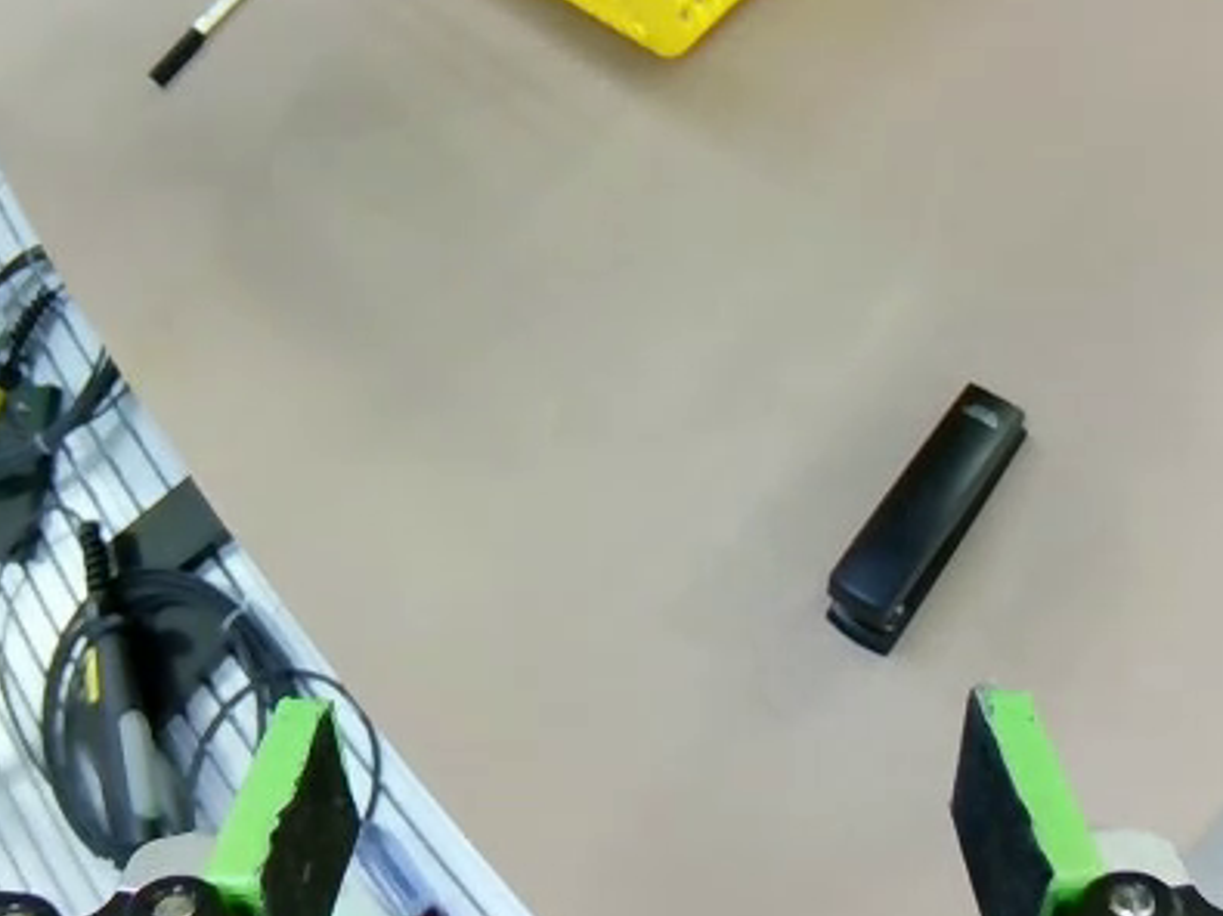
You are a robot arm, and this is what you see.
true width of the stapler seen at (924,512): 35 mm.
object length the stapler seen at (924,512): 119 mm.
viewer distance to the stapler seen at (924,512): 439 mm.
